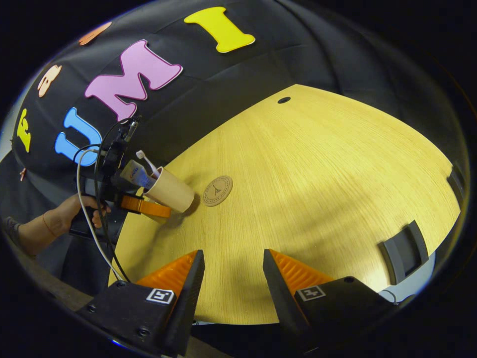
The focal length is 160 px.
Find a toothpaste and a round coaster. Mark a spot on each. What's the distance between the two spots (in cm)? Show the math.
Toothpaste: at (136, 174), depth: about 27.6 cm
Round coaster: at (217, 190), depth: about 36.7 cm
Offset in the image plane: about 16.0 cm
Depth offset = 36.7 - 27.6 = 9.1 cm
Total distance = sqrt(offset in the image plane^2 + depth offset^2) = sqrt(16.0^2 + 9.1^2) = 18.4 cm
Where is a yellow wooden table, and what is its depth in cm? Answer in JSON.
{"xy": [329, 174], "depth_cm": 20.7}
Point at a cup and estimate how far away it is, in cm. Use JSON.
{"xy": [172, 194], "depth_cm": 30.6}
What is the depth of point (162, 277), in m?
0.091
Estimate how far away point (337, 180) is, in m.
0.192
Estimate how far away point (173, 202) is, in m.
0.312
